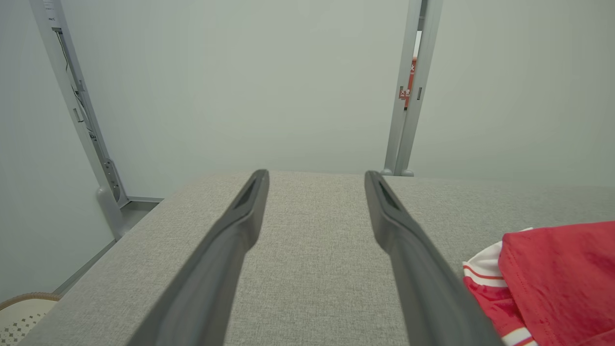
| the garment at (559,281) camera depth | 20 cm. |
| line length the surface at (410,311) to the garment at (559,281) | 25 cm. |
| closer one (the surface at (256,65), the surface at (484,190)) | The surface at (484,190). |
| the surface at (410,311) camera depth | 6 cm. |
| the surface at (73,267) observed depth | 58 cm. |
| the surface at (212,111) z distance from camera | 73 cm. |
